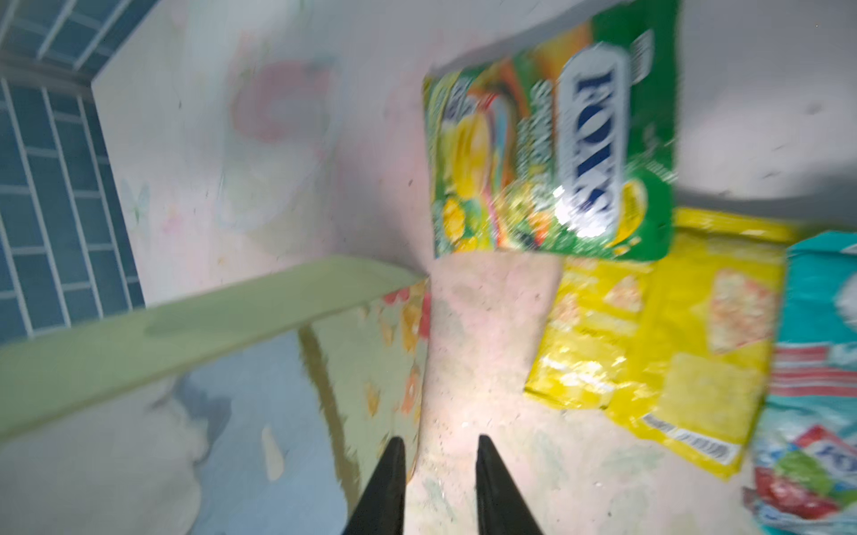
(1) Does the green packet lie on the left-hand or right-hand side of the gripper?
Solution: Right.
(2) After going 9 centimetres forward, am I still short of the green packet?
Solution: Yes.
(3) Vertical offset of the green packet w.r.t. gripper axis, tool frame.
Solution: Up by 8.4 centimetres.
